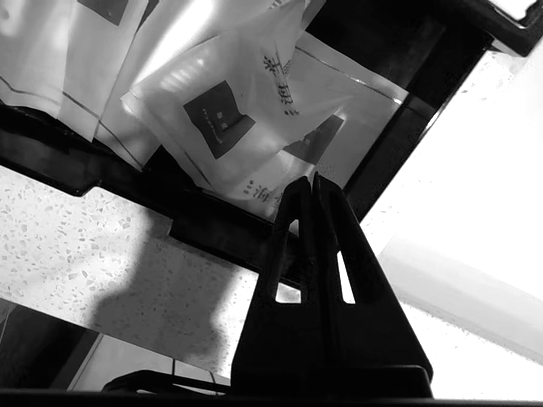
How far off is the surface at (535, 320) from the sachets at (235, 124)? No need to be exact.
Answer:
39 cm.
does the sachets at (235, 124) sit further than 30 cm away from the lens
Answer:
No.
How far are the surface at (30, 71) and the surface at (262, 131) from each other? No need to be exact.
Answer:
11 cm.
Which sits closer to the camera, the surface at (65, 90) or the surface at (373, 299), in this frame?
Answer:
The surface at (373, 299).
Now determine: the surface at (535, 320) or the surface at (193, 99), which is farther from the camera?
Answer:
The surface at (535, 320).
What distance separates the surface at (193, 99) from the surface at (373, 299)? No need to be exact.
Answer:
13 cm.
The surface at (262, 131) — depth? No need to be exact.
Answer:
18 cm.
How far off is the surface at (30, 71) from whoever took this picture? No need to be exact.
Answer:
17 cm.
